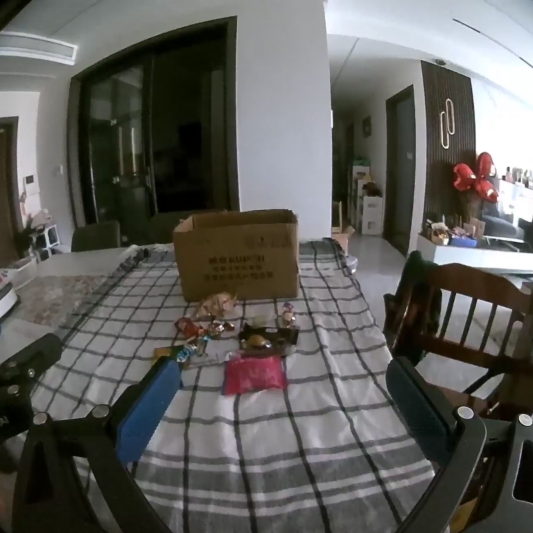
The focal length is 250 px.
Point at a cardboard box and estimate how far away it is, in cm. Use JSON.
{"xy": [241, 254], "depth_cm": 44.4}
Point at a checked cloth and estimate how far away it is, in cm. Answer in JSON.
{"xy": [323, 454], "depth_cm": 20.4}
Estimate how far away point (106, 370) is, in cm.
29.7
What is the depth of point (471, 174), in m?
1.844
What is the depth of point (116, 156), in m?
1.494
